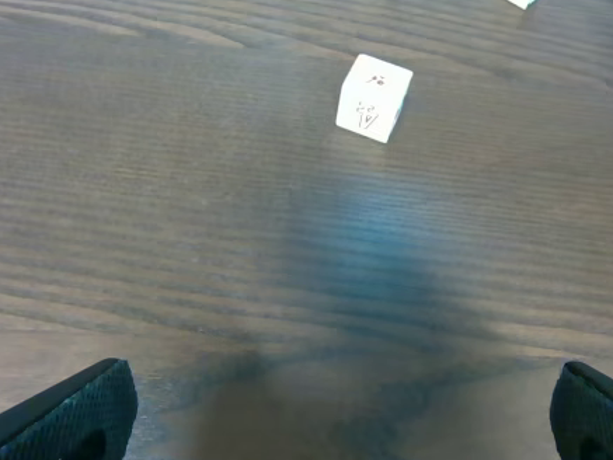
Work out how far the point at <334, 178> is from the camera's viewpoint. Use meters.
Around 0.234 meters.
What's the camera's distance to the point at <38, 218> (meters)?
Around 0.213 meters.
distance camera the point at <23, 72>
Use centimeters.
Around 25.7 centimeters.
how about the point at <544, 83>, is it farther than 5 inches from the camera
Yes.
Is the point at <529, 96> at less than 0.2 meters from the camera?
No.
